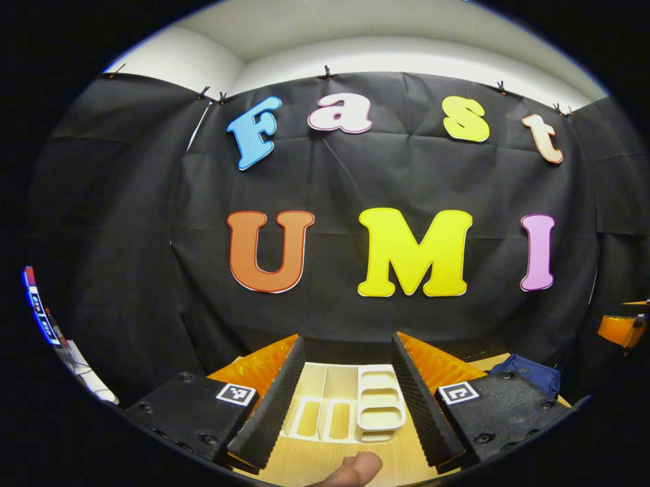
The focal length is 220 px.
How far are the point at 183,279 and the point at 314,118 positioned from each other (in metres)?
0.805

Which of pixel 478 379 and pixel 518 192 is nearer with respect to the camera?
pixel 478 379

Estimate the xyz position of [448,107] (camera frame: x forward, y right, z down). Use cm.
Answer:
(51.8, 41.5, -55.9)

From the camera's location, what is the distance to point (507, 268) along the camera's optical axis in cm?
47.6

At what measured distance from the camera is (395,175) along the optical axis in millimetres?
560

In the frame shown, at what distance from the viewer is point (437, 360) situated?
0.303 feet

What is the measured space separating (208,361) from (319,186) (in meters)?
0.911

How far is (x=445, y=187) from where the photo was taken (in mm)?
532

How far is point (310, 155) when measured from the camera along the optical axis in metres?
0.620

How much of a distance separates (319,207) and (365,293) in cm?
30.8

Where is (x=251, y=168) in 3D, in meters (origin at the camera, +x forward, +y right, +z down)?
(0.657, -0.255, -0.287)

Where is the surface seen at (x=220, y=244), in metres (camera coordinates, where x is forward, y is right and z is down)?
(0.657, -0.351, 0.003)

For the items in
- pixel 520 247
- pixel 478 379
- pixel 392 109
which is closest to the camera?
pixel 478 379

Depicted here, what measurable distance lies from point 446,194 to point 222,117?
93.3 centimetres

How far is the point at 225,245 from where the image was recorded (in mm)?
655

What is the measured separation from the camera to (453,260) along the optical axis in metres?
0.521

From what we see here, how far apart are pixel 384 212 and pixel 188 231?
671 millimetres

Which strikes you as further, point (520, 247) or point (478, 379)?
point (520, 247)

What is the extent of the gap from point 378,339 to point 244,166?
768mm

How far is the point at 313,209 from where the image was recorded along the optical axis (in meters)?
0.614

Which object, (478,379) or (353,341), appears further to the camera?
(353,341)

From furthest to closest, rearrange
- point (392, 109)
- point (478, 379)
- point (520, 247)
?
1. point (392, 109)
2. point (520, 247)
3. point (478, 379)

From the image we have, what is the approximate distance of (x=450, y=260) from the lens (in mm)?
523
